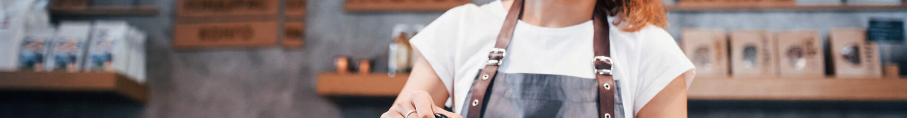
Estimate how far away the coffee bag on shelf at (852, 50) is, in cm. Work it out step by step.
Endpoints: (831, 57), (880, 57)
Actual size ≈ 16.2 cm
Size in the image = 880 - 831 = 49 px
Focal length ≈ 660 px
Distance = focal length * actual size / size in the image = 660 * 16.2 / 49 = 218.2 cm
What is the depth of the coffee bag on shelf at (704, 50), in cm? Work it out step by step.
Endpoints: (704, 28), (704, 77)
Actual size ≈ 16.6 cm
Size in the image = 77 - 28 = 49 px
Distance = focal length * actual size / size in the image = 660 * 16.6 / 49 = 223.6 cm
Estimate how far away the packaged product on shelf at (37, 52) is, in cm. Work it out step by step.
Endpoints: (39, 28), (28, 70)
Actual size ≈ 16.1 cm
Size in the image = sqrt((39 - 28)^2 + (70 - 28)^2) = 43 px
Distance = focal length * actual size / size in the image = 660 * 16.1 / 43 = 247.1 cm
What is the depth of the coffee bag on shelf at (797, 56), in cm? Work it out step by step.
Endpoints: (777, 53), (823, 53)
Actual size ≈ 15.4 cm
Size in the image = 823 - 777 = 46 px
Distance = focal length * actual size / size in the image = 660 * 15.4 / 46 = 221.0 cm
